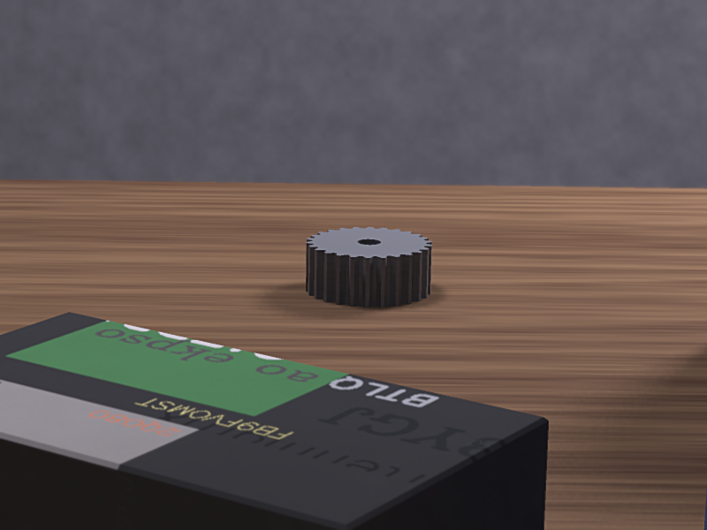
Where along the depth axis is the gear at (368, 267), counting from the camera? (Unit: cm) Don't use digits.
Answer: Seventy-four centimetres.
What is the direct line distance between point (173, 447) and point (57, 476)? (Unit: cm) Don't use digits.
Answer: Two centimetres.
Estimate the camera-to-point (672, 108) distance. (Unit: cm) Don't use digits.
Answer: Three hundred forty-eight centimetres.
